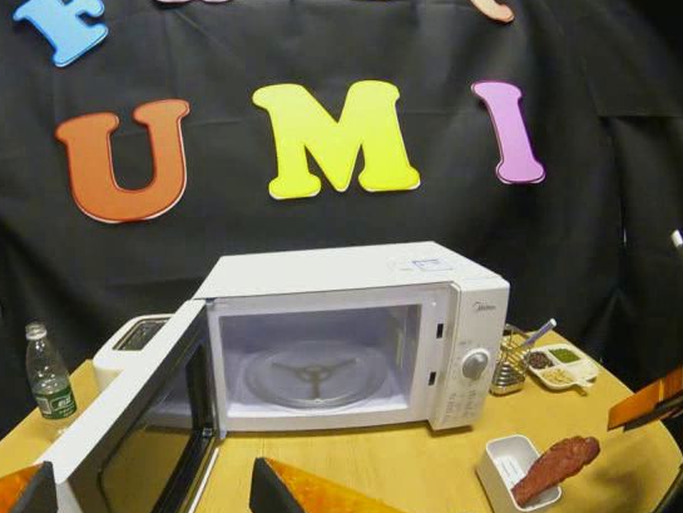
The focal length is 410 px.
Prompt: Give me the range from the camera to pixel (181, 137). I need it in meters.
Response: 0.76m

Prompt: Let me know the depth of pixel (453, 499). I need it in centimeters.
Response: 40cm

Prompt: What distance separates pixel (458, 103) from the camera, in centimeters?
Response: 90cm

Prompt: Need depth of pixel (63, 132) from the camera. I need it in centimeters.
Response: 68cm

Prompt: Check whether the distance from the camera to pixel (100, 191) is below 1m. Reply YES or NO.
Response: YES

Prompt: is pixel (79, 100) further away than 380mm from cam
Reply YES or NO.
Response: YES

